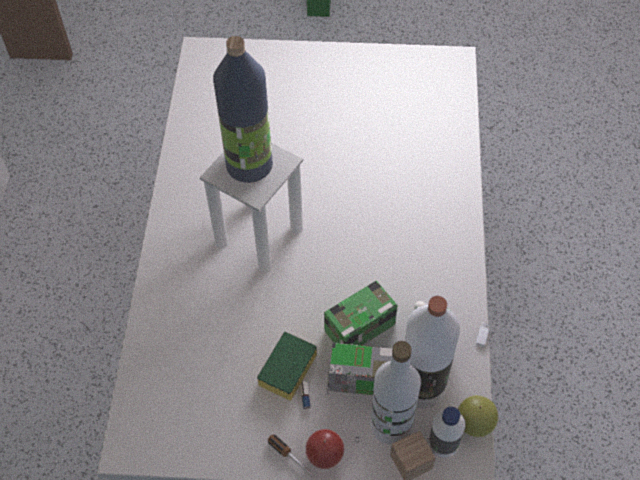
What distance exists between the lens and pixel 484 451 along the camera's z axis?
1.653 m

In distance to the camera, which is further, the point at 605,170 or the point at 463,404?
the point at 605,170

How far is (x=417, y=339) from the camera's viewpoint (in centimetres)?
150.8

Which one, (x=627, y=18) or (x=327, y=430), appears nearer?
(x=327, y=430)

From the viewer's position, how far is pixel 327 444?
5.239ft

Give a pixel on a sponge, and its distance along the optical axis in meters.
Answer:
[287, 365], 1.710 meters

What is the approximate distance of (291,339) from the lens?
174.0 cm

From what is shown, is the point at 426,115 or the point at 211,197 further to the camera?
the point at 426,115

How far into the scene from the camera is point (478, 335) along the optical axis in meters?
1.770

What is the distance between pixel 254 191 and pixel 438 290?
427 millimetres

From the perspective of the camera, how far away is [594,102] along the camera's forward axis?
3.112 metres

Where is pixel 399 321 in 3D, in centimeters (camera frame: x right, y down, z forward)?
(15.5, 15.9, 180.0)

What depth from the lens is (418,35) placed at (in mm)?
3295

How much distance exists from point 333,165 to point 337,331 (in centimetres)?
44.7

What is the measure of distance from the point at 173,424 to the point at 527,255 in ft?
4.713

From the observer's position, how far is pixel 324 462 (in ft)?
5.234

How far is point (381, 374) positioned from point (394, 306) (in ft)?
0.805

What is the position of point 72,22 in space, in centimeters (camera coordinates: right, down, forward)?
(-89.5, -78.7, 334.7)
